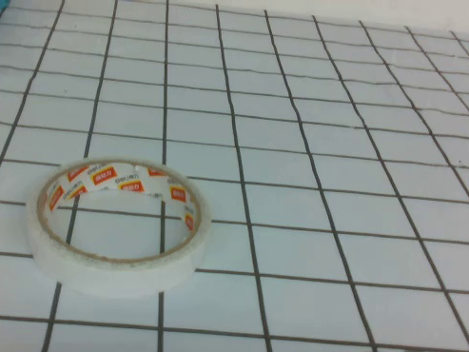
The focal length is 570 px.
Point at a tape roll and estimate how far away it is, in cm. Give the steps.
Pixel: (89, 273)
Opposite edges: (28, 227), (209, 227)
Size in pixels = 209 - 28 = 181 px
Physical size ~ 9.1 cm
Distance = focal length * physical size / size in pixels = 570 * 9.1 / 181 = 28.7 cm
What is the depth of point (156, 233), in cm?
31.3
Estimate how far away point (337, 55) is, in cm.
52.0
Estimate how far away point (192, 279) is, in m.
0.289
